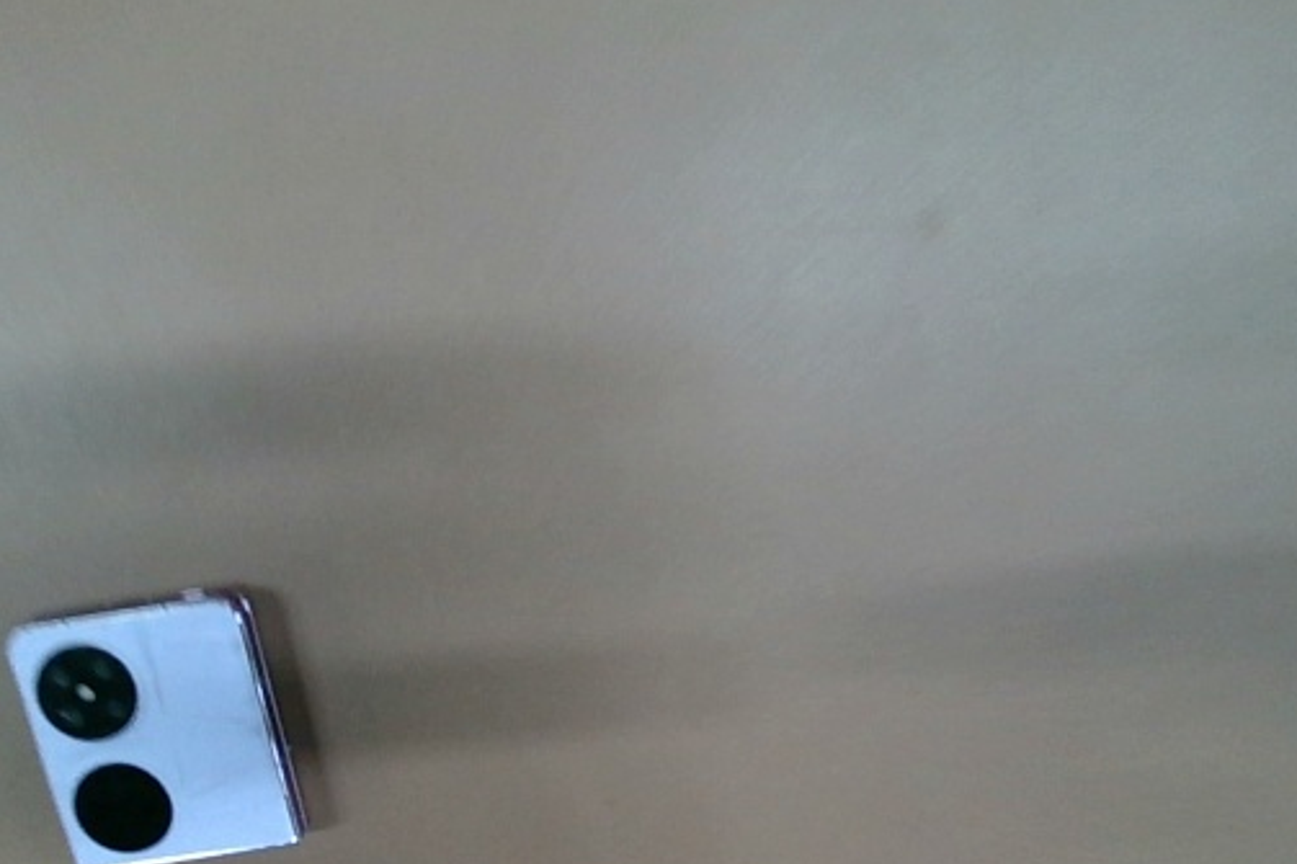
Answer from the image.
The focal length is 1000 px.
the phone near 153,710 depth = 31 cm
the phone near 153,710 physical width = 7 cm
